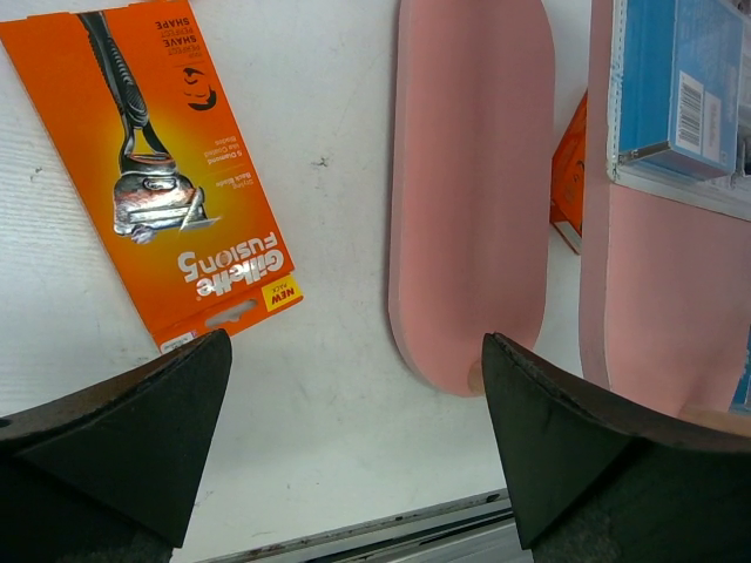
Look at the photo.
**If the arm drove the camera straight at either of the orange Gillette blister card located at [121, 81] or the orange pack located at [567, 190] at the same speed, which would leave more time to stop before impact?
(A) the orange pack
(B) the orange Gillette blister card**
A

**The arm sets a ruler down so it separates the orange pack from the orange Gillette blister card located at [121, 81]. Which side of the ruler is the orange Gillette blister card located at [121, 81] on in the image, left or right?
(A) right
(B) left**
B

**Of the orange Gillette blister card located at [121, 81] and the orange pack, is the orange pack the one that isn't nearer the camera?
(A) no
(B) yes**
B

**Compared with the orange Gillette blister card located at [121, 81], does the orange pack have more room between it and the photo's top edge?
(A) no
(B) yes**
B

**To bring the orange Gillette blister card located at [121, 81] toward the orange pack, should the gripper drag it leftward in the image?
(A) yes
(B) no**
B

